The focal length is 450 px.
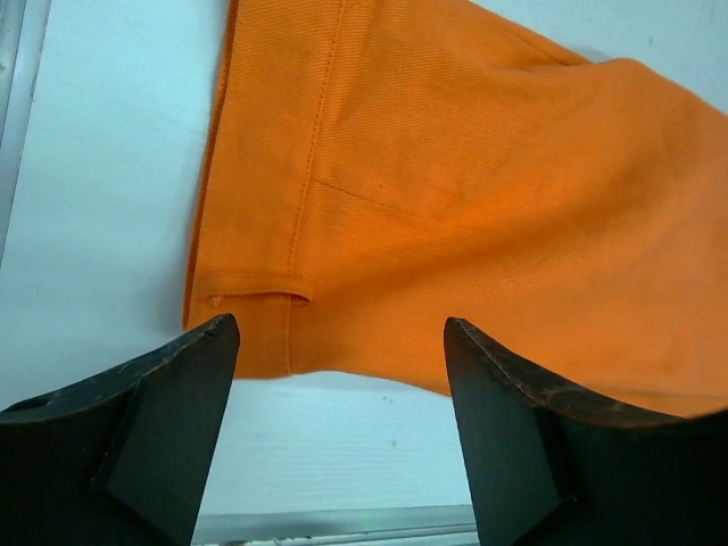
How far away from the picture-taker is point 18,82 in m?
0.168

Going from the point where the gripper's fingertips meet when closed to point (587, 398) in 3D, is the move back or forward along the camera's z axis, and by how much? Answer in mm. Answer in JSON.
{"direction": "back", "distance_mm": 69}

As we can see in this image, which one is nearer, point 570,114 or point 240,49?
point 240,49

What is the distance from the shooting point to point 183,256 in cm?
20.6

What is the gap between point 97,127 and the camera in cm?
18.2

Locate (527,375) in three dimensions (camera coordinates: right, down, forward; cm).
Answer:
(3.6, 2.1, 9.3)

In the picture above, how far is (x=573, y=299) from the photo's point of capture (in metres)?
0.279

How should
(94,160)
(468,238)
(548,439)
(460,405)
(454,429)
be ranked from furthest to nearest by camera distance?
(454,429)
(468,238)
(94,160)
(460,405)
(548,439)

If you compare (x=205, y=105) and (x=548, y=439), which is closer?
(x=548, y=439)

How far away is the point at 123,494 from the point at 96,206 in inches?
5.70

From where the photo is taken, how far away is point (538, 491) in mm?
74

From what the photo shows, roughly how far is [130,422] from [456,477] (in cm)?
27.7

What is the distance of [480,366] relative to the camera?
4.22 inches

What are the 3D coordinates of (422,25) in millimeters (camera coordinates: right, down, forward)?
(32, -121, 213)

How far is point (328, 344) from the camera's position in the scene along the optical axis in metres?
0.212

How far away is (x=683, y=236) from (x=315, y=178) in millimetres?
273

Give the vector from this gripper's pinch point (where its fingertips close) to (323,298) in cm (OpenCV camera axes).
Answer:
(-1.0, -0.7, 6.6)

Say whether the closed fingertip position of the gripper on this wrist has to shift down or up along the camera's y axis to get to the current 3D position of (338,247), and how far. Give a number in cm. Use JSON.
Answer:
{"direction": "up", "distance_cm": 3.1}

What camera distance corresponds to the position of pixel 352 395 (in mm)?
259

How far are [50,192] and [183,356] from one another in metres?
0.123

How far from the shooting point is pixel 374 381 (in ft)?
0.867

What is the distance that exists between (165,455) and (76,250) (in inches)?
5.09

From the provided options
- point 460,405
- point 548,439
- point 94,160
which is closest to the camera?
point 548,439

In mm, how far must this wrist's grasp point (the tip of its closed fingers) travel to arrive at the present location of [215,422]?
48

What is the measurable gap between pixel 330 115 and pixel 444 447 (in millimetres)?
222

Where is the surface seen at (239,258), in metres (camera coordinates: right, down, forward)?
(-0.052, -0.008, 0.201)

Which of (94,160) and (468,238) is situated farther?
(468,238)
